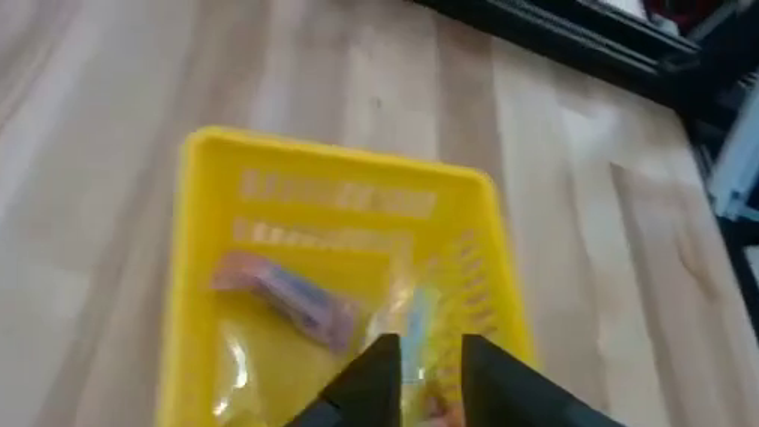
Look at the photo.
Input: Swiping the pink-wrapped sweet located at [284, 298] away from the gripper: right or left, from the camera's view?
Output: left
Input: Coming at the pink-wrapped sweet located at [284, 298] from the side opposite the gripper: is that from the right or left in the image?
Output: left
